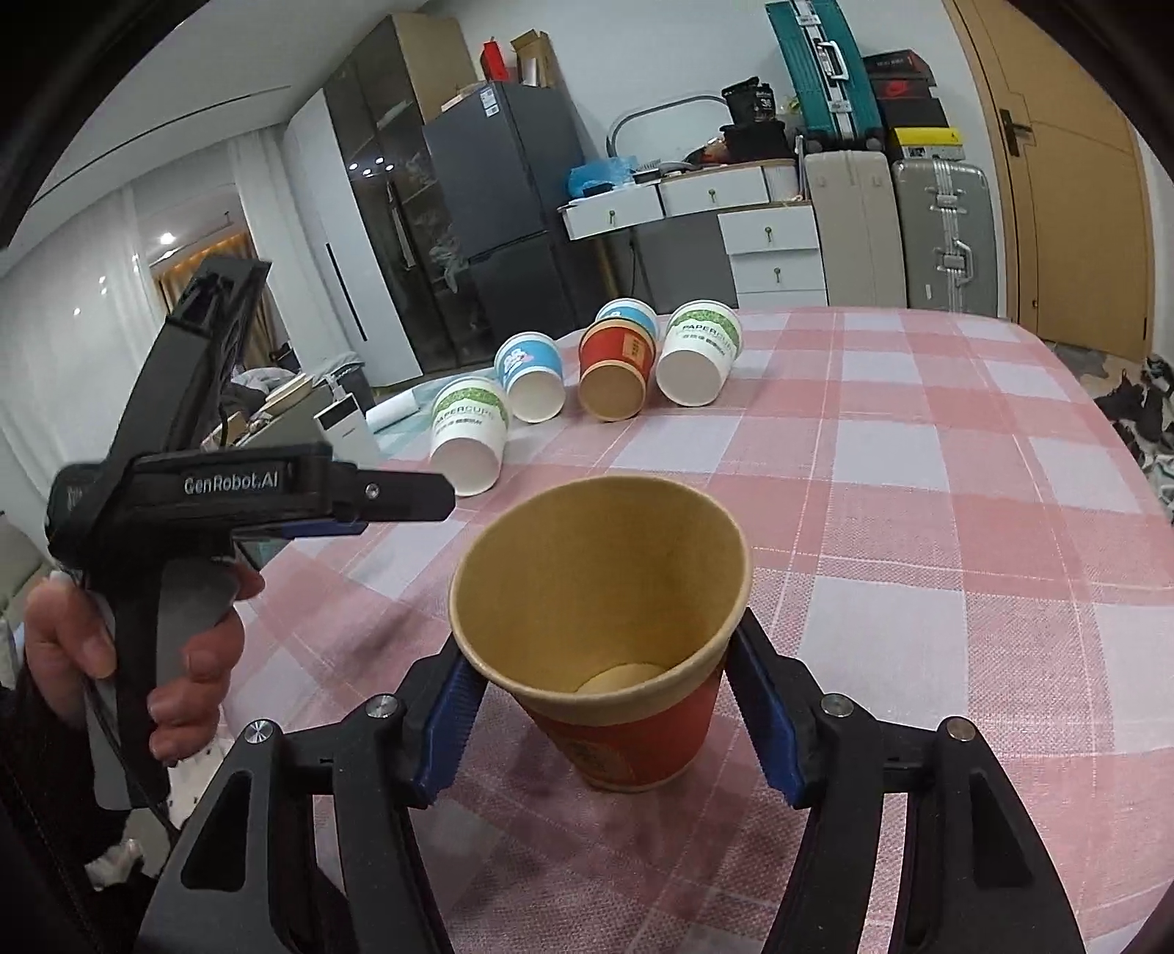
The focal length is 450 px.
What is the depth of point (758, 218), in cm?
131.1
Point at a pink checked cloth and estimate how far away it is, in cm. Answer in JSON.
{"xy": [960, 541], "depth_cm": 17.2}
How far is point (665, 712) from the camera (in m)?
0.088
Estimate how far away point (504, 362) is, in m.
0.431
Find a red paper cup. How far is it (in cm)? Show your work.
Position in the image: (617, 352)
Edges: (580, 369), (651, 369)
Span in the image = 651 − 580 = 71 px
Real span ≈ 5.8 cm
Distance = focal length × real span / span in the image = 450 × 5.8 / 71 = 36.8 cm
